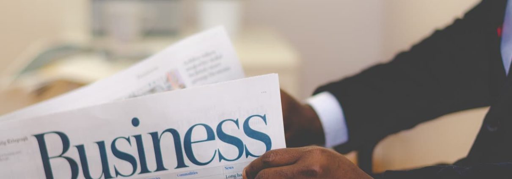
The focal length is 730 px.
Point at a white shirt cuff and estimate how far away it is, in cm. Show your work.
Location: (330, 118)
Opposite edges: (320, 93), (340, 144)
Size in pixels = √((340 − 320)² + (144 − 93)²) = 55 px
Actual size ≈ 8.0 cm
Distance from the camera = focal length × actual size / size in pixels = 730 × 8.0 / 55 = 106.2 cm
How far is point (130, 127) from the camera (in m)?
0.799
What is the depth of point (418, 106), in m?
1.039
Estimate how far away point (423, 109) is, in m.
1.038
